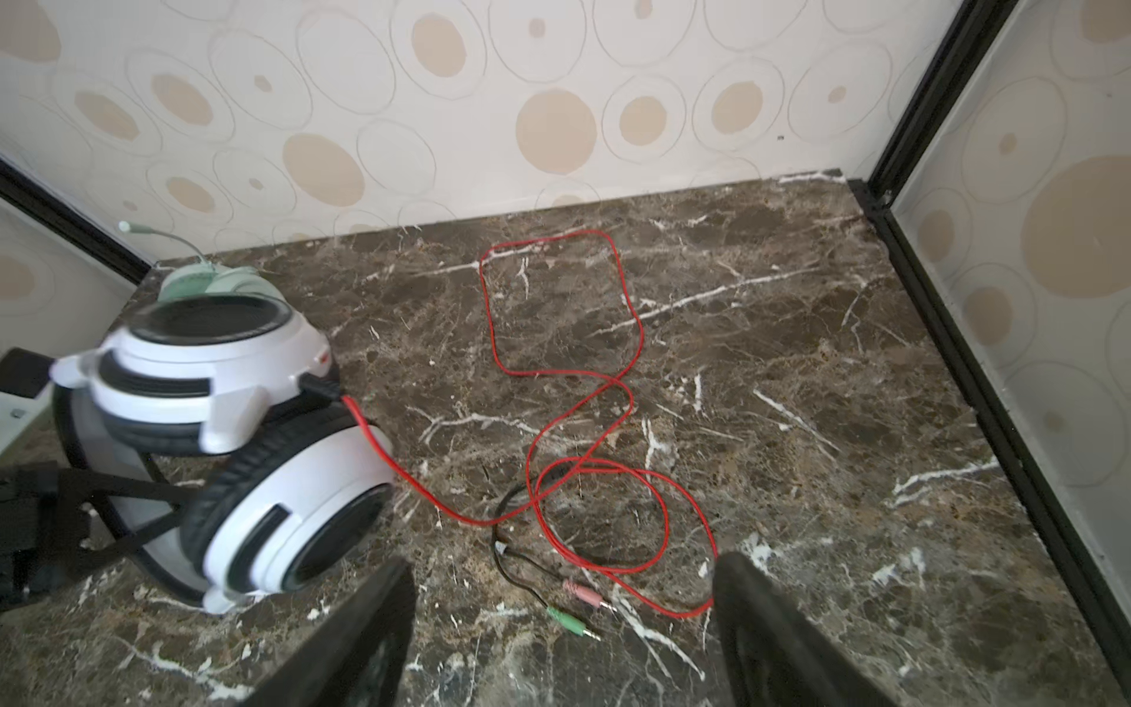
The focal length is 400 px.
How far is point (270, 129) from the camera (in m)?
0.516
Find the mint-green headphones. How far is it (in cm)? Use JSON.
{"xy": [202, 278], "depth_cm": 48.9}
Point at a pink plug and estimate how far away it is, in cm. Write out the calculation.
Pixel: (579, 590)
Opposite edges: (562, 582), (615, 608)
Span in the image = sqrt((615 - 562)^2 + (608 - 582)^2) = 59 px
Real span: about 4.6 cm
Depth = focal length * real span / span in the image = 400 * 4.6 / 59 = 31.2 cm
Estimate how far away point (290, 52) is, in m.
0.444
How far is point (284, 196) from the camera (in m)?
0.595
